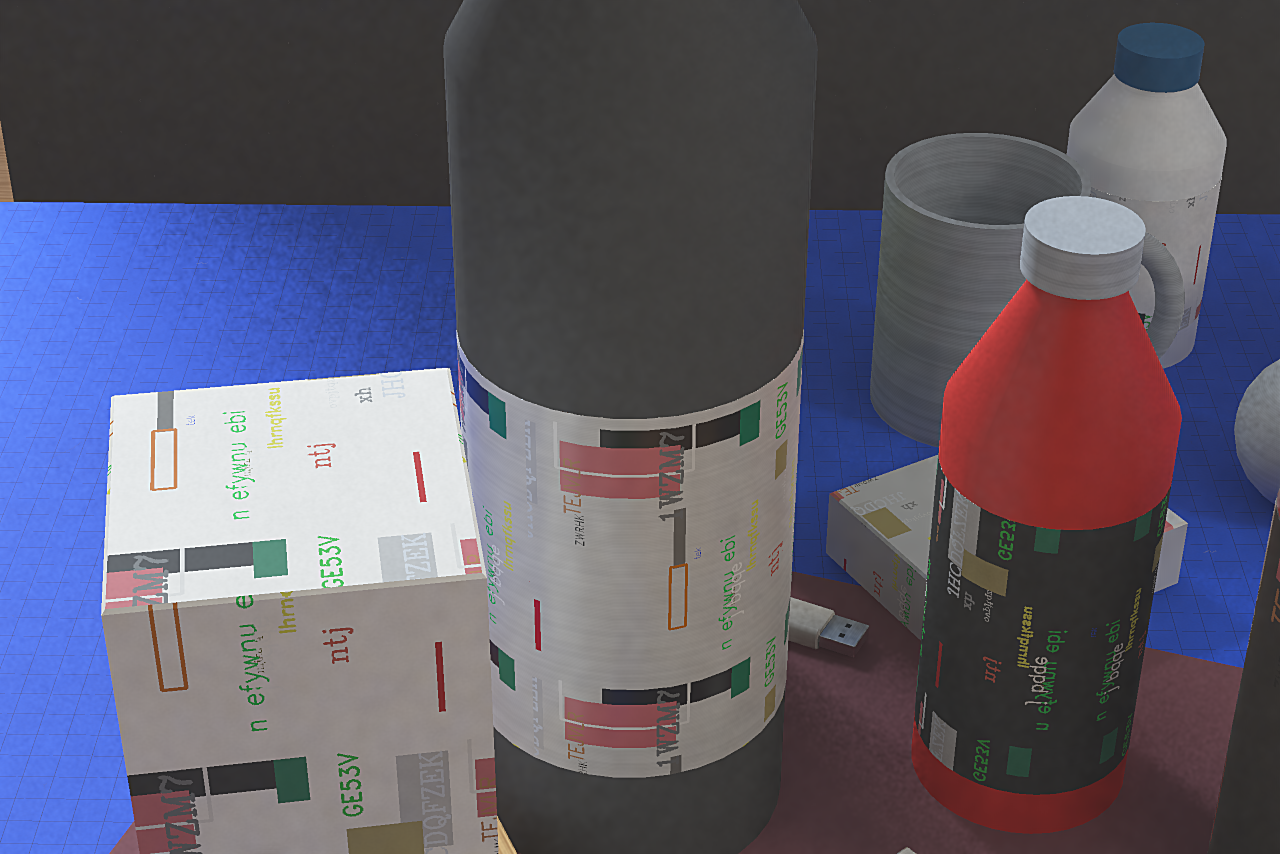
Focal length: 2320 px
- How far is the surface at <803, 429> away from the bottle seen at <1046, 535>?
- 0.24 m
- Depth-wise, how much farther is the surface at <803, 429> than the bottle seen at <1046, 535>?
- 0.23 m
- How far away does the plug seen at <824, 629> sit from the point where this was shot?
- 0.72 m
- is the camera less than 0.3 m away from the surface at <649, 453>
- nope
- camera to the surface at <1071, 723> distance pls
- 0.64 m
